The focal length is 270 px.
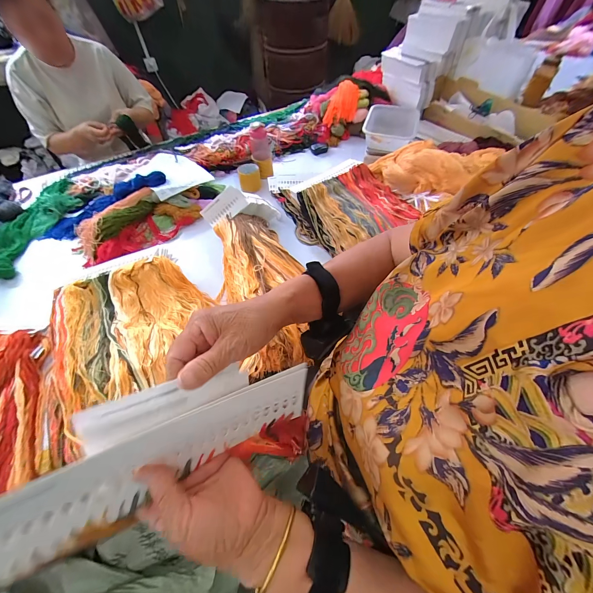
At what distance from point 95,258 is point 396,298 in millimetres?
947

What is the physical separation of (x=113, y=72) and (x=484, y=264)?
1763 millimetres

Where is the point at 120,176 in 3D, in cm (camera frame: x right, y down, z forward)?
(-73.0, -49.9, 110.6)

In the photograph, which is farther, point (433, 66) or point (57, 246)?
point (433, 66)

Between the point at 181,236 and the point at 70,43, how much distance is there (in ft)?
3.38

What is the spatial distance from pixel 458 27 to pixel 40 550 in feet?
6.54

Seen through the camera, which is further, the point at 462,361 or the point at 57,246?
the point at 57,246

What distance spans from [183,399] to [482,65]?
175.1 centimetres

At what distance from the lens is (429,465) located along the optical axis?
0.529ft

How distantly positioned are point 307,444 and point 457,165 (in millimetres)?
1020

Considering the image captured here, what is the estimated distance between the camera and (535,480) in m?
0.12

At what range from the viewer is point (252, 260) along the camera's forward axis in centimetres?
75.7

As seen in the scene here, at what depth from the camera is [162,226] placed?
977mm

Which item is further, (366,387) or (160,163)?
(160,163)

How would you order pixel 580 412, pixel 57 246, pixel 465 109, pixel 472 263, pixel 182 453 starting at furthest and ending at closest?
pixel 465 109 > pixel 57 246 > pixel 182 453 > pixel 472 263 > pixel 580 412

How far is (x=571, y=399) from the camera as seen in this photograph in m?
0.12

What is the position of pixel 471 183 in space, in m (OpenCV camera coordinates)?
(0.156, -0.100, 0.238)

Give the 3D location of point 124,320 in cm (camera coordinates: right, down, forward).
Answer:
(-40.7, 5.6, 63.2)

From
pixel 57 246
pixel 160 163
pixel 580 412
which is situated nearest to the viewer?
pixel 580 412

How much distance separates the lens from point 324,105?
4.501 ft

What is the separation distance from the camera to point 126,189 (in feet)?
2.99

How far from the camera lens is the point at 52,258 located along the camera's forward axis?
2.972 feet

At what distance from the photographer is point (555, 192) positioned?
0.574ft
